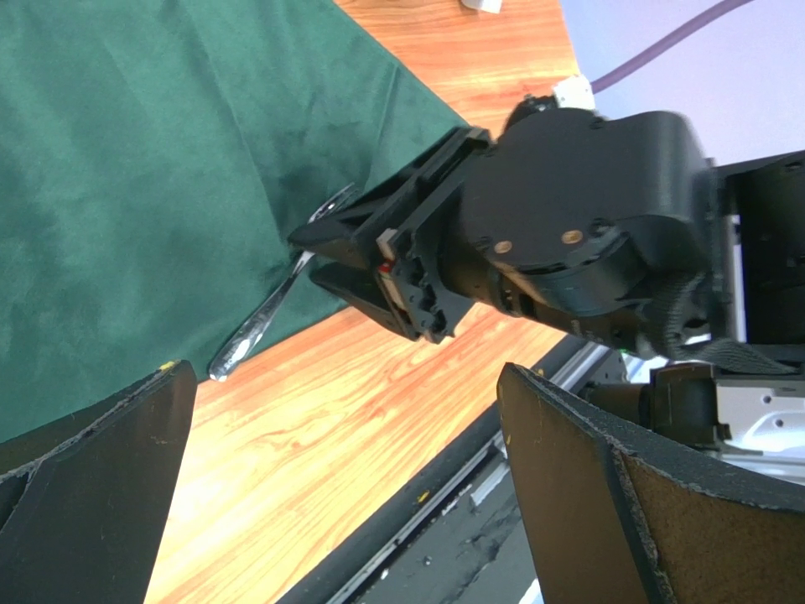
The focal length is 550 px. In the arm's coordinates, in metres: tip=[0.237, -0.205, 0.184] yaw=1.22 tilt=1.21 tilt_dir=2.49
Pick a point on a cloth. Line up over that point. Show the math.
Cloth: at (100, 160)
Going straight down, the gripper lands at: (136, 400)
Gap right in the image ≈ -0.034 m
Gap up in the image ≈ 0.124 m
Image right, in the arm's axes = (cos(yaw), sin(yaw)) = (cos(1.22), sin(1.22)) = (0.344, 0.939)
Image up, in the arm's axes = (-sin(yaw), cos(yaw)) = (-0.939, 0.344)
Move = gap right · image right + gap up · image up = -0.034 · (0.344, 0.939) + 0.124 · (-0.939, 0.344) = (-0.128, 0.011) m
Goal = tip + move = (0.237, -0.205) + (-0.128, 0.011) = (0.109, -0.194) m
Distance to move = √((-0.128)² + 0.011²) = 0.128 m
Lined up before moving (within 0.02 m)? 0.128 ≥ 0.02, so no
